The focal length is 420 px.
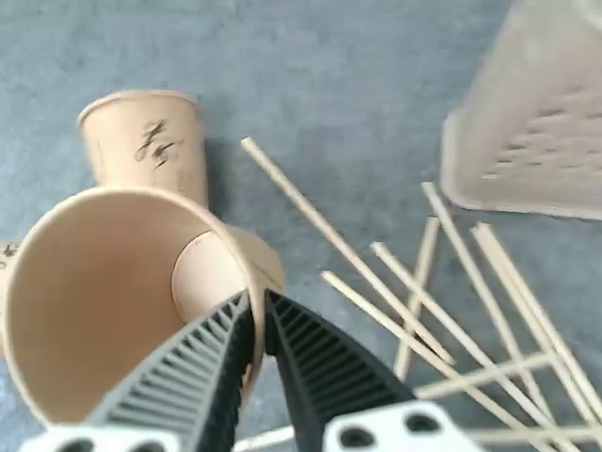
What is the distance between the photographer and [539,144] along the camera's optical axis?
0.635 feet

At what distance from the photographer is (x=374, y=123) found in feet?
0.968

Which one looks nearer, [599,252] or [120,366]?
[120,366]

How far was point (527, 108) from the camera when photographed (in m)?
0.173

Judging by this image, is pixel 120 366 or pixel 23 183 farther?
pixel 23 183

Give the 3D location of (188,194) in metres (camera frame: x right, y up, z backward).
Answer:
(-0.064, 0.019, -0.245)

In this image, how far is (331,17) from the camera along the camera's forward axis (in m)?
0.317

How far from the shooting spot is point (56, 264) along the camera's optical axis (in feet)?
0.478

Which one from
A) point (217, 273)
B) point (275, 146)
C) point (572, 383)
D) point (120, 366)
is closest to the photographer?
point (120, 366)

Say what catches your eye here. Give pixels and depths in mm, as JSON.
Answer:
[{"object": "paper cup", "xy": [94, 283], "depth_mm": 161}]

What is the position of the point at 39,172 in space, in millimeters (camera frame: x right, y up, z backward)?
(-189, 39, -309)

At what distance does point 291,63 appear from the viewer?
31.1cm

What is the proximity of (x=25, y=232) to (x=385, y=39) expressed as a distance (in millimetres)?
290

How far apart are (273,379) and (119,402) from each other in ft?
0.624

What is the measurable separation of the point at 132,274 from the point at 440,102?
0.230m

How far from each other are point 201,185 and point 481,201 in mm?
176

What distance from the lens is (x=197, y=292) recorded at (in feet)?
0.633

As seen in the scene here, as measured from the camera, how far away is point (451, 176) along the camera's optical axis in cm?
27.2
